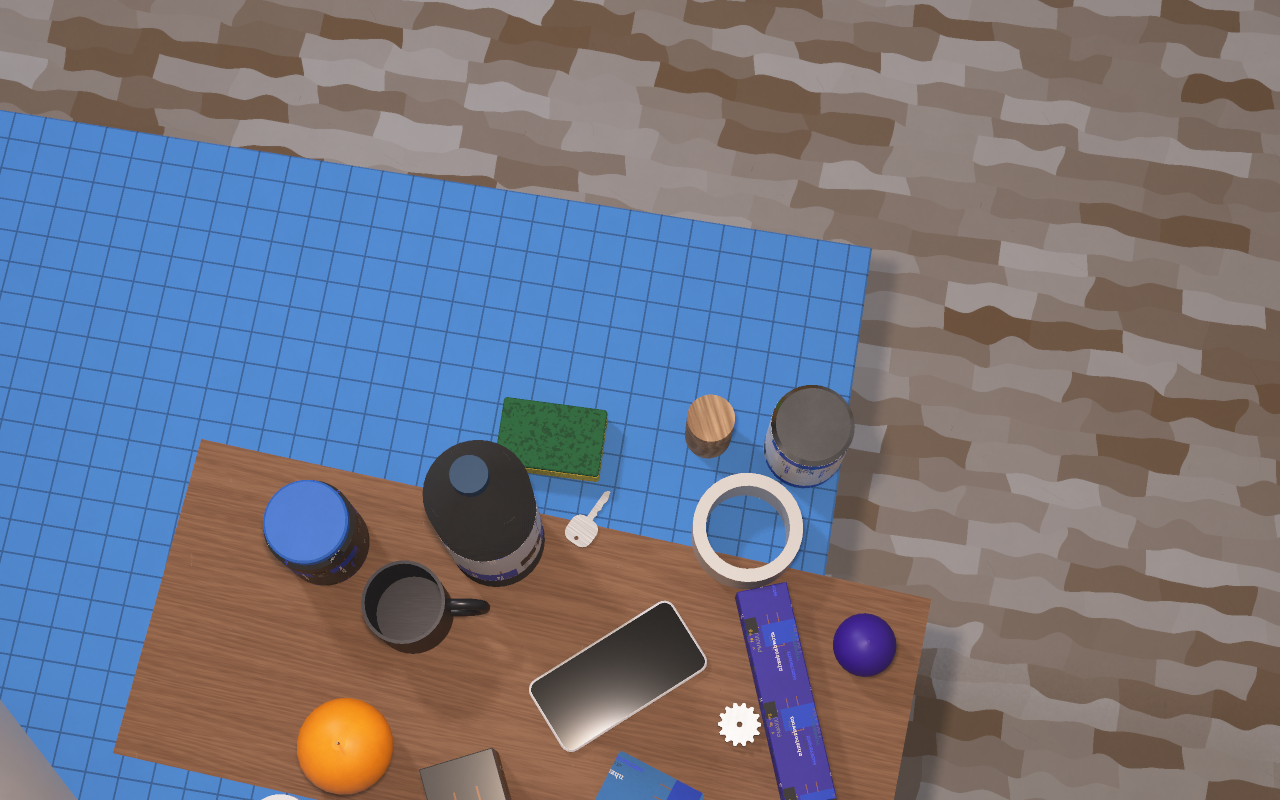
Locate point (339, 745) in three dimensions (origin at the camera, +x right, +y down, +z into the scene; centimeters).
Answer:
(-25.9, 29.8, 165.1)

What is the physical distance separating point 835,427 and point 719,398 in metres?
0.112

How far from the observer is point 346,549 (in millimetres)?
1666

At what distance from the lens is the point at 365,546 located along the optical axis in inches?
68.60

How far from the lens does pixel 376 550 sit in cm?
176.9

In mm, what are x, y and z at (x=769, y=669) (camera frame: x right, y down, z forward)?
(115, 240, 1706)

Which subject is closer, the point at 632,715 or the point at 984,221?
the point at 632,715

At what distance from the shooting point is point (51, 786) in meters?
1.667

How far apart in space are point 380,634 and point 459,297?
34.6 centimetres

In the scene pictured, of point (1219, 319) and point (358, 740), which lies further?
point (1219, 319)

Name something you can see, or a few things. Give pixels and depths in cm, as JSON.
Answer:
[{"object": "cylinder", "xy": [709, 426], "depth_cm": 172.1}]

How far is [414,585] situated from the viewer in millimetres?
1757

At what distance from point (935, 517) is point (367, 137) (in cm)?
100.5

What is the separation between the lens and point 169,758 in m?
1.724

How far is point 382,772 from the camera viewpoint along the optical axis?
167.7cm

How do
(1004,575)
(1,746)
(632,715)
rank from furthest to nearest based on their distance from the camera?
1. (1004,575)
2. (632,715)
3. (1,746)

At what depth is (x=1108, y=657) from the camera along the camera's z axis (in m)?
2.672

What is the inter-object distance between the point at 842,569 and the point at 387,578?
1.107m
